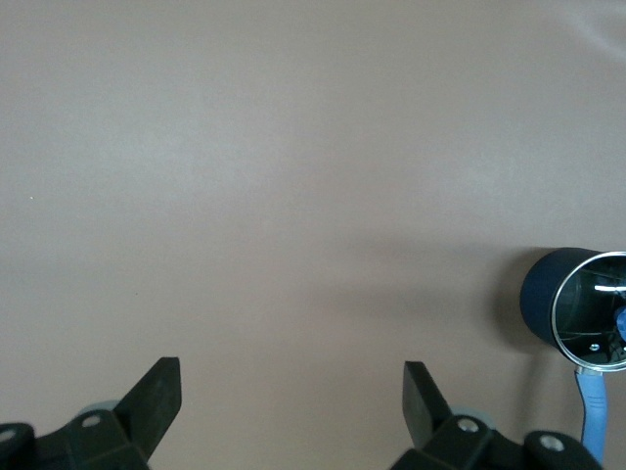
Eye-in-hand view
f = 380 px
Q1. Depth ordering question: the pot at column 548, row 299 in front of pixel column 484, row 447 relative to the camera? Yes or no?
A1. No.

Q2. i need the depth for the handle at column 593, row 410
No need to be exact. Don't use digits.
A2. Five hundred thirty-two millimetres.

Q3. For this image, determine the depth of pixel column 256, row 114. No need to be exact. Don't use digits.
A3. Five hundred fifty-five millimetres.

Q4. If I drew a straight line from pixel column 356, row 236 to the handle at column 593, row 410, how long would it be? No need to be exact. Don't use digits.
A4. Four hundred fifteen millimetres.

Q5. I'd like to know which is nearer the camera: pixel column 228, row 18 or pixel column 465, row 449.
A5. Pixel column 465, row 449.

